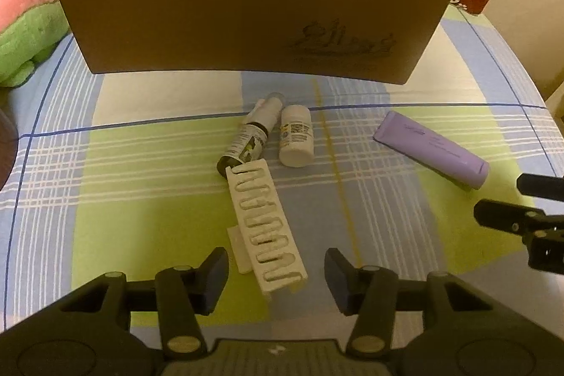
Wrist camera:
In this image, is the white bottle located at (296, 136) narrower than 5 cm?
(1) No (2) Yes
(2)
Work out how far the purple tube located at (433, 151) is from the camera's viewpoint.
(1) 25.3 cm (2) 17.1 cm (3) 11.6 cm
(1)
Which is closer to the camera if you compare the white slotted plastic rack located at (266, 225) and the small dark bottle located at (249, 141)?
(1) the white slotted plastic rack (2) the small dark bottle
(1)
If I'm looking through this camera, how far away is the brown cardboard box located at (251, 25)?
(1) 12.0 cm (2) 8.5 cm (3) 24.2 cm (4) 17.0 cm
(3)
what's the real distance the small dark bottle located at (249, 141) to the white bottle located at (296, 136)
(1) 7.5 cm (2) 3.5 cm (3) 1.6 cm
(2)
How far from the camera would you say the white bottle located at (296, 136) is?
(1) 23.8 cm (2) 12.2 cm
(1)
